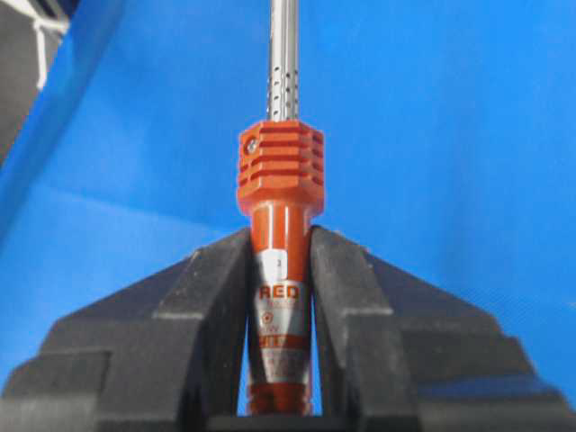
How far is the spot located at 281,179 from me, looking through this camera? Along the camera's viewing axis, the spot located at 281,179 is 149 mm out.
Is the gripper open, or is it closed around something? The gripper is closed around an object.
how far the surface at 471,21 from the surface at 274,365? The Euclidean distance from the surface at 471,21 to the surface at 274,365 measures 216 mm.
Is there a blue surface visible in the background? Yes, there is.
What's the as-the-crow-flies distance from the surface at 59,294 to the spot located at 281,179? Between the surface at 59,294 and the spot located at 281,179, the distance is 154 mm.
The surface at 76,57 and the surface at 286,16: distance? The real-world distance between the surface at 76,57 and the surface at 286,16 is approximately 180 mm.
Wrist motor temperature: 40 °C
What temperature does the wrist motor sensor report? The wrist motor sensor reports 40 °C.
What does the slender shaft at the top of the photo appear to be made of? Shiny metal.
